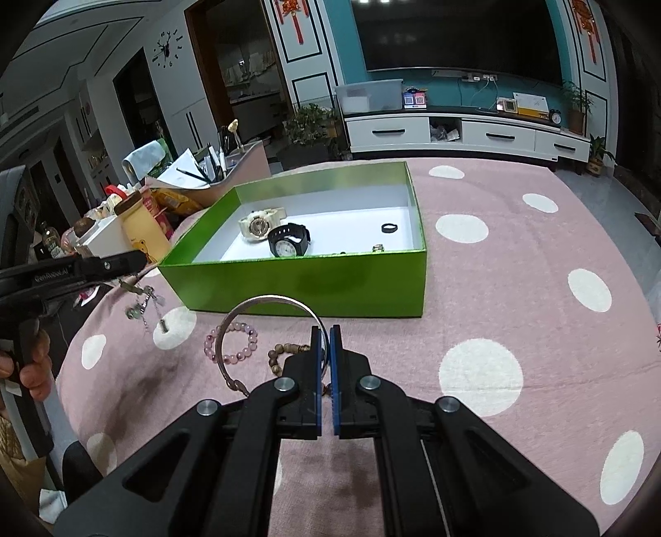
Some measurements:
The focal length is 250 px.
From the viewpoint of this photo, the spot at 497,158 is 1433 millimeters away.
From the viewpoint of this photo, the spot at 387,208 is 362 millimeters away.
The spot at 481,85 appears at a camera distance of 1301 millimeters.
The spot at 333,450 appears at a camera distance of 143 millimeters.
